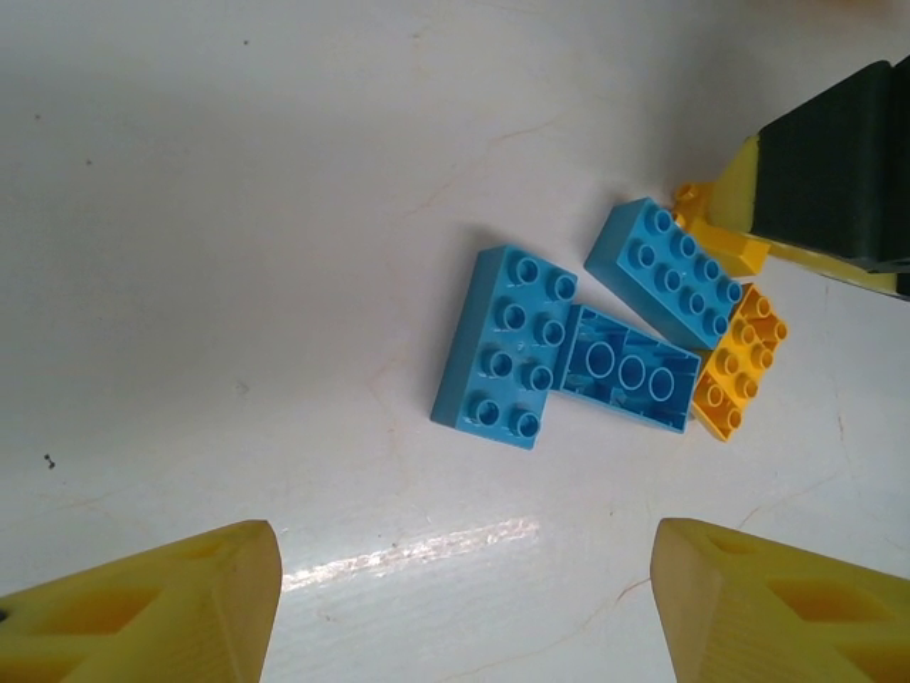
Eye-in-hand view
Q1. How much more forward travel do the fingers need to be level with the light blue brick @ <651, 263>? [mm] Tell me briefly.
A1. 132 millimetres ahead.

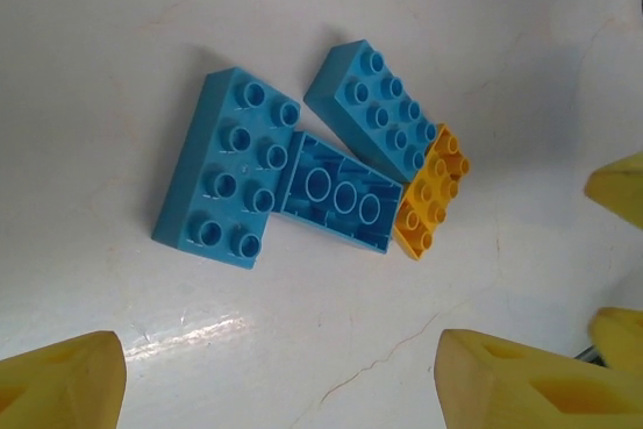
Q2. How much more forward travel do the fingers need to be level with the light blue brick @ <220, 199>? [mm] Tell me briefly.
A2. 65 millimetres ahead.

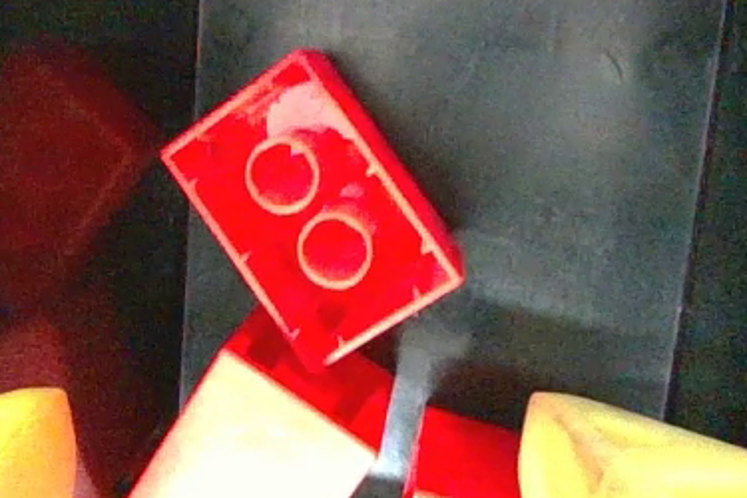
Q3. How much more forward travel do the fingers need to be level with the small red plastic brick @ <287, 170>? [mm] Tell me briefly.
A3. 49 millimetres ahead.

